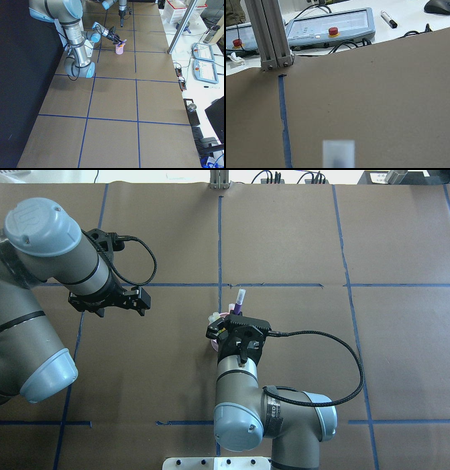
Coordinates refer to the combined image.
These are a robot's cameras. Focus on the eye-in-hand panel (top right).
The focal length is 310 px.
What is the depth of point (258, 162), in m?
0.439
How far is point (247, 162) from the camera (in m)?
0.442
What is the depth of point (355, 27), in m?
0.970
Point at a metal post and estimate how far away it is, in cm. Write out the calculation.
Location: (262, 8)
Edges: (248, 13), (279, 5)
Apparent size = sqrt((279 - 248)^2 + (13 - 5)^2) = 32 px
Actual size ≈ 6.1 cm
Depth = focal length * actual size / apparent size = 310 * 6.1 / 32 = 59.1 cm
